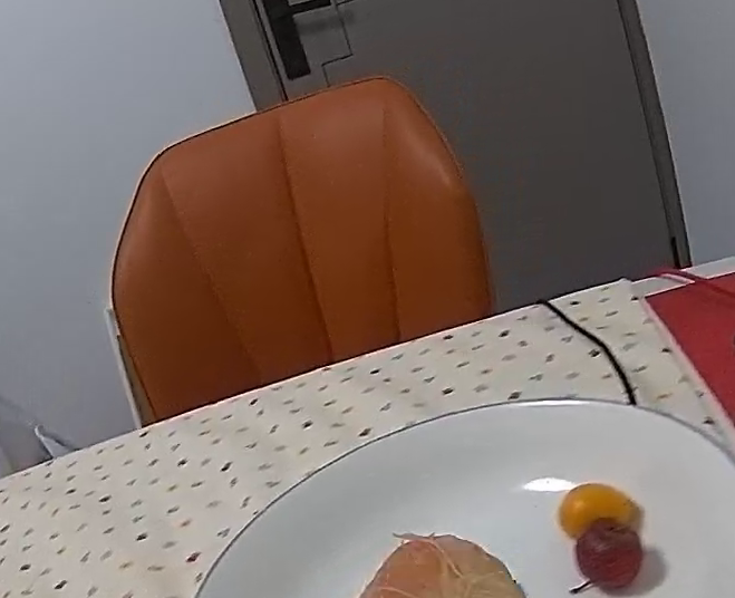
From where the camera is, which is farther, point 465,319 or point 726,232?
point 726,232

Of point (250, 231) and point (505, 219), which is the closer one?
point (250, 231)

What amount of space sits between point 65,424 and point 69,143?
735 mm

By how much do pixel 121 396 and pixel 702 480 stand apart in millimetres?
1966

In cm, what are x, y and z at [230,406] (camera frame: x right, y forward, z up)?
(-9.8, 58.3, -7.4)

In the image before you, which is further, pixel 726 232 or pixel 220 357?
pixel 726 232

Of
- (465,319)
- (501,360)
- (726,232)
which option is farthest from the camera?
(726,232)

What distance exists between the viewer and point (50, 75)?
1854 millimetres

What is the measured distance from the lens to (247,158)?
3.551 feet

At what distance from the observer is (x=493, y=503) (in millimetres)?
343

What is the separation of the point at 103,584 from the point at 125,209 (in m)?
1.65

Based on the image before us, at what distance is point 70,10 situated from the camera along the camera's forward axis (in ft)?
5.93

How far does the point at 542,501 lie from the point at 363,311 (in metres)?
0.74

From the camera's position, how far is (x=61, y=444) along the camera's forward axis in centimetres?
190.4

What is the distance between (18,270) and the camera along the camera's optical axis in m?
1.99

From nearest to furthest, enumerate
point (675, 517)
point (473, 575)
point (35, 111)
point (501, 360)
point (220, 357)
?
point (473, 575) → point (675, 517) → point (501, 360) → point (220, 357) → point (35, 111)

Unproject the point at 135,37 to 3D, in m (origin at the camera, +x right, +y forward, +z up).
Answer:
(-0.543, 1.836, 0.622)

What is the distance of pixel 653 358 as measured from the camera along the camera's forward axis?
0.44 metres

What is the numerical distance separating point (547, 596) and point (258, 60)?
1.72 metres

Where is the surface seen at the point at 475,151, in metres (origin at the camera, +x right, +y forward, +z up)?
(0.246, 1.917, 0.348)

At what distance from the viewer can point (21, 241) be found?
6.460 feet

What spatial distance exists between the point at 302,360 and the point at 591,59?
3.799 feet

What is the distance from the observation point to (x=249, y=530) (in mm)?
338
